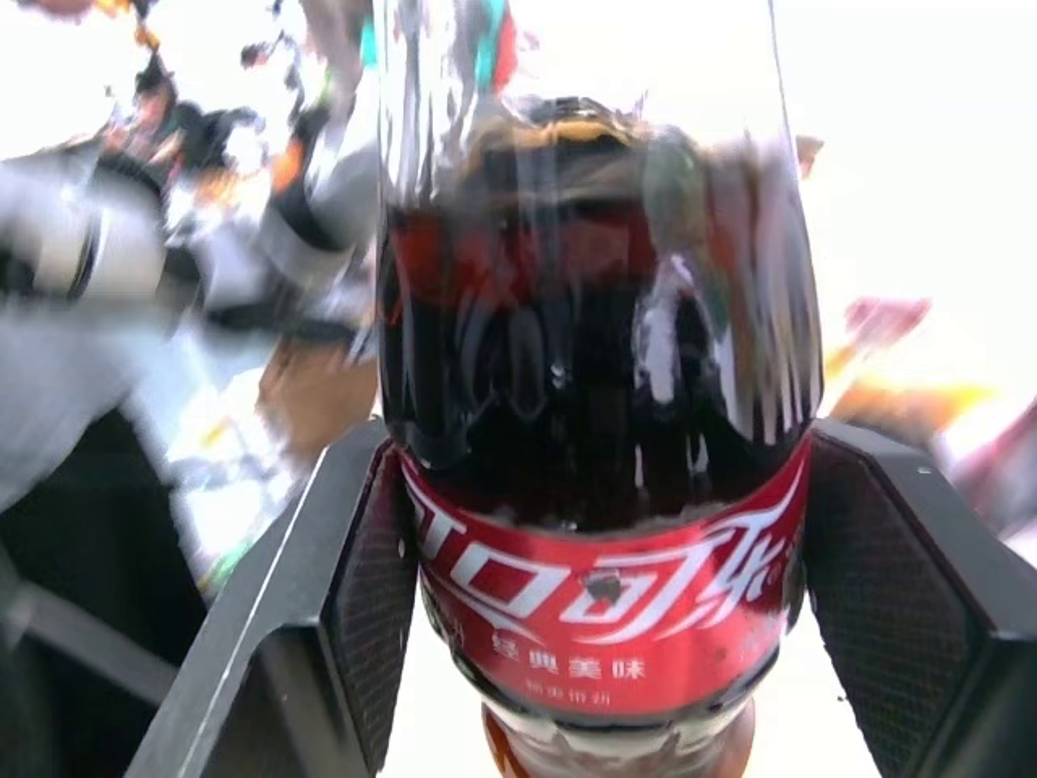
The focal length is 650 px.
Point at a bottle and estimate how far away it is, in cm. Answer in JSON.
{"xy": [653, 600], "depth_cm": 6.3}
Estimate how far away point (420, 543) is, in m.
0.075
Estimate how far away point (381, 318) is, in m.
0.069
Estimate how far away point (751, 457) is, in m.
0.062
